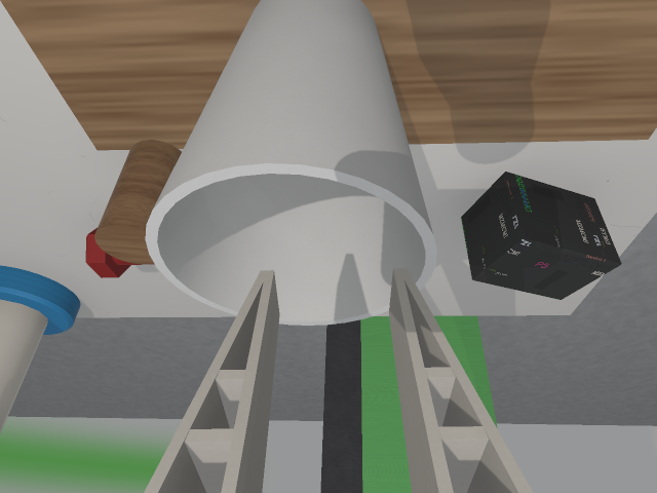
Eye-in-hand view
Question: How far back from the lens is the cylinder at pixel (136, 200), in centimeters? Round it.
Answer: 21cm

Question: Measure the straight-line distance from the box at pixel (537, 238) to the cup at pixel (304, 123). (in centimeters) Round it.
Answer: 16cm

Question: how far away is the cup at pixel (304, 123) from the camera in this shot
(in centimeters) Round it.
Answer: 10cm

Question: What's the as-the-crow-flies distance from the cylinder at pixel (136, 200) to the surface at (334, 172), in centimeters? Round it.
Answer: 15cm

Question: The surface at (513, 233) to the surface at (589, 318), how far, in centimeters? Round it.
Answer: 248cm

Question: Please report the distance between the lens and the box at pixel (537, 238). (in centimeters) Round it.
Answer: 22cm

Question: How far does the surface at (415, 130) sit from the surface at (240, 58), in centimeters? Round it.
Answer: 11cm

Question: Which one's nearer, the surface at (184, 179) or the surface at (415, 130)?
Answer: the surface at (184, 179)

